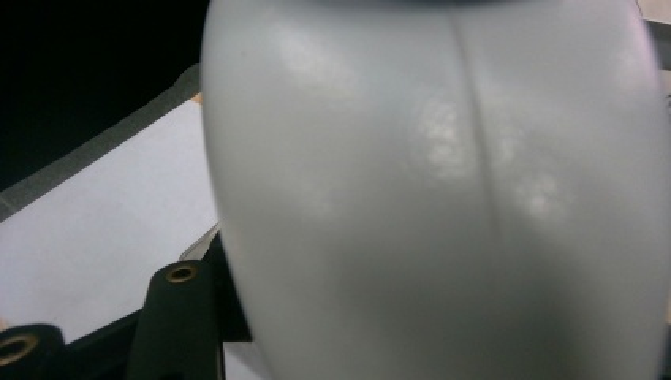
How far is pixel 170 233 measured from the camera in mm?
362

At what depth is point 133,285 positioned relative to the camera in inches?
12.83

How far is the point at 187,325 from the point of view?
6.2cm

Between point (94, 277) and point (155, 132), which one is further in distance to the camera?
point (155, 132)

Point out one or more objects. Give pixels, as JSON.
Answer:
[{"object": "white bottle", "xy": [442, 197]}]

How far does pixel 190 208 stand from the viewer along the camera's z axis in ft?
1.257

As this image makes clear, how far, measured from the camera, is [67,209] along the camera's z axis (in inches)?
15.12

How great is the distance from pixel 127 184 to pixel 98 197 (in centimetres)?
3.2

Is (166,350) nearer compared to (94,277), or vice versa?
(166,350)

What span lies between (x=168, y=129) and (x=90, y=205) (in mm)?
139

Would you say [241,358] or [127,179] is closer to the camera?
[241,358]

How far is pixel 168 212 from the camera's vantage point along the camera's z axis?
38.0 centimetres

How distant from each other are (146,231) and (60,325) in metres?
0.106

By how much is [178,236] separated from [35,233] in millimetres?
156

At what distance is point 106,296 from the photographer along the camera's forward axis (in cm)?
32.0

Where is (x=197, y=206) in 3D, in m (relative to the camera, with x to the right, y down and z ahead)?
(-0.154, 0.019, 0.384)

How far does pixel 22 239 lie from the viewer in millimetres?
360

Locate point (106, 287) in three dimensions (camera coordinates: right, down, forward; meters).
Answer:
(-0.217, 0.093, 0.326)
